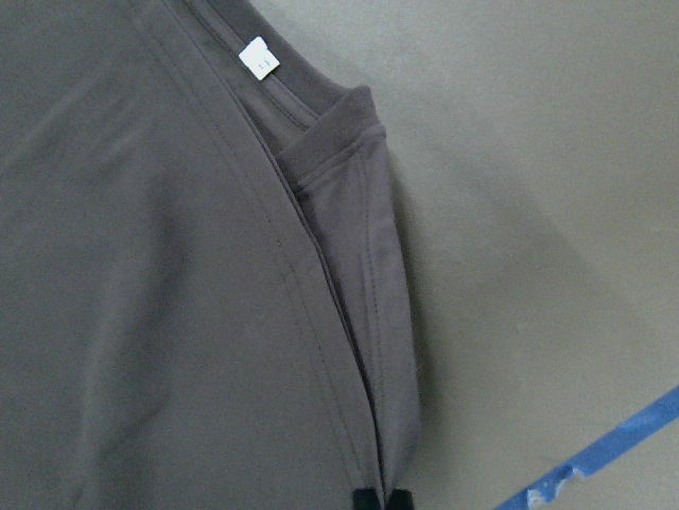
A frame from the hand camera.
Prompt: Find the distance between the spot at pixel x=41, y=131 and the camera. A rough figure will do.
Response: about 0.27 metres

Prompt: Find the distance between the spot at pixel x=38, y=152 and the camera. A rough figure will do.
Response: about 0.27 metres

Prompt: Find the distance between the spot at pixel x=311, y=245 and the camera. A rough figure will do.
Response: about 0.22 metres

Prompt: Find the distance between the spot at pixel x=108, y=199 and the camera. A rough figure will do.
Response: about 0.26 metres

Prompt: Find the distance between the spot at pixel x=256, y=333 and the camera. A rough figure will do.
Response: about 0.23 metres

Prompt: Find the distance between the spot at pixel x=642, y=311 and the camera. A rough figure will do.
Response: about 0.20 metres

